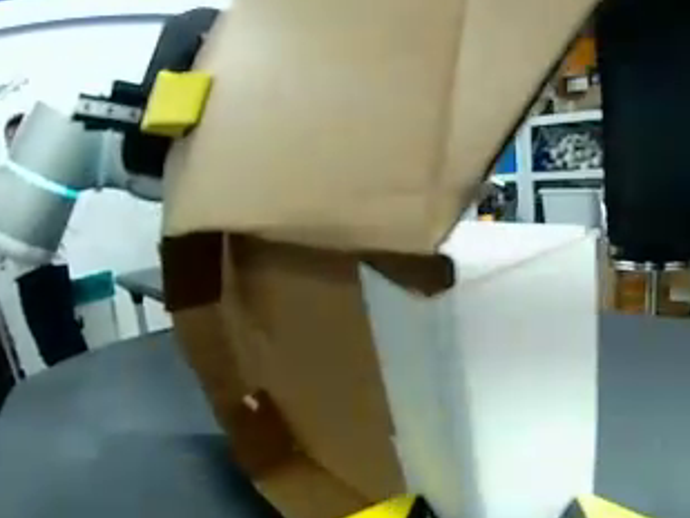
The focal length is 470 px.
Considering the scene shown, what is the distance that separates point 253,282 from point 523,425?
0.534 feet

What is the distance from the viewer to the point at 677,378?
0.298 m

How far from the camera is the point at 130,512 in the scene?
233mm

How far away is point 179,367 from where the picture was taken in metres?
0.517

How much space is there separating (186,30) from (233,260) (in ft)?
0.492

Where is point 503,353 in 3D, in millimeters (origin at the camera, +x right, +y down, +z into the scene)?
(29, 17, 80)

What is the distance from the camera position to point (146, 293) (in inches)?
58.06

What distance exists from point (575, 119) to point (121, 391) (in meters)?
2.699

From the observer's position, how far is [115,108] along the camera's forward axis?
237 millimetres

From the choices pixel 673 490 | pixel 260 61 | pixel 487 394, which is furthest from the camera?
pixel 673 490

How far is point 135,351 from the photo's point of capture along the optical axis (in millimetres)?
611

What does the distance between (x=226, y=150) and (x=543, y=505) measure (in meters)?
0.128

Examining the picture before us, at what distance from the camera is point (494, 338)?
7.9 centimetres

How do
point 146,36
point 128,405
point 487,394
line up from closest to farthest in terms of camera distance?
point 487,394, point 128,405, point 146,36

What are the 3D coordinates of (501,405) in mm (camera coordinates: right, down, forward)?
(29, 28, 82)

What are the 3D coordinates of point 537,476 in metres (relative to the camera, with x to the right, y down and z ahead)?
(0.040, 0.048, 0.088)

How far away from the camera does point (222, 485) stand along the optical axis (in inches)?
10.13

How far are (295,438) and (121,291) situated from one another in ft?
8.950

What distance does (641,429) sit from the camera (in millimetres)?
237

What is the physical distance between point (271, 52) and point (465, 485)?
0.115 metres

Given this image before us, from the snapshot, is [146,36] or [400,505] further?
[146,36]

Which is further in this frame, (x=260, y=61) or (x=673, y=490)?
(x=673, y=490)

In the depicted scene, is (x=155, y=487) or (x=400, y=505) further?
(x=155, y=487)
